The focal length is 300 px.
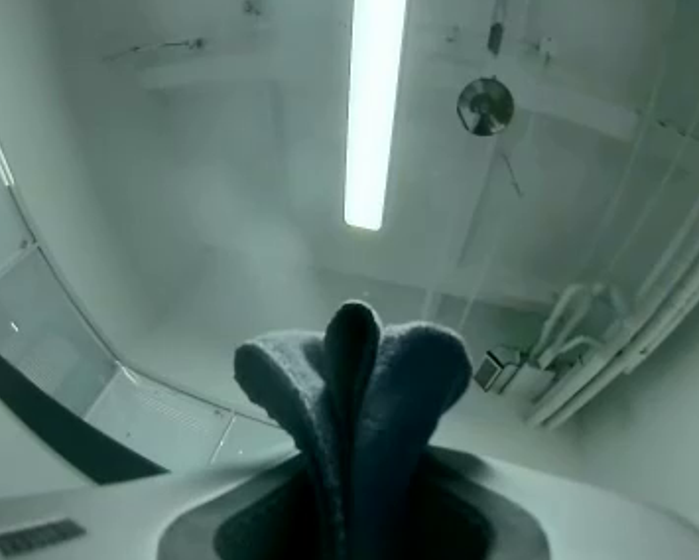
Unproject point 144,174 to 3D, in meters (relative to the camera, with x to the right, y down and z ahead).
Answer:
(-1.685, -0.884, 2.128)

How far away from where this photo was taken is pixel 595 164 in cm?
141.3

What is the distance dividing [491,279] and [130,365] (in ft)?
10.344

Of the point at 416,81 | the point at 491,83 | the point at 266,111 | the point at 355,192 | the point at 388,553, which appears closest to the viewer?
the point at 388,553

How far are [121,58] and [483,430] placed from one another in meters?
3.801

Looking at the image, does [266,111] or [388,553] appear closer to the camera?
[388,553]

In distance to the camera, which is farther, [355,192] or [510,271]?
[510,271]

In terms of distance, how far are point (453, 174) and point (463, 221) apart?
1.194 ft

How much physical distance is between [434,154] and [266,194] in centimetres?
136.9

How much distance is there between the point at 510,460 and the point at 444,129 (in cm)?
229.1

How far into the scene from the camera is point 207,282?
2.909m

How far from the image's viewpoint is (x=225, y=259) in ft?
10.271

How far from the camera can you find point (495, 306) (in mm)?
2502

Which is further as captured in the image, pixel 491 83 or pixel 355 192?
pixel 355 192

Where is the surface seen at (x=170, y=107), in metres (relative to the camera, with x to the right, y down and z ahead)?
(-1.467, -1.428, 2.067)

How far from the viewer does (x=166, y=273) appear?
261.5 centimetres

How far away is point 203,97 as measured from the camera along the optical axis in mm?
1959

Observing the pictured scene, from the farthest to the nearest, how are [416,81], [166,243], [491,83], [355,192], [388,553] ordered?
[166,243] → [416,81] → [355,192] → [491,83] → [388,553]

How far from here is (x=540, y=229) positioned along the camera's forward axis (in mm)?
1854

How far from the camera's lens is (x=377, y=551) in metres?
0.071

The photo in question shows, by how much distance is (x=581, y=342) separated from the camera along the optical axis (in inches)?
58.92

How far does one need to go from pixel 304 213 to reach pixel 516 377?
2138mm

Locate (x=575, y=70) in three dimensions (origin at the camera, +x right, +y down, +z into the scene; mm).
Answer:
(1069, -1020, 1051)
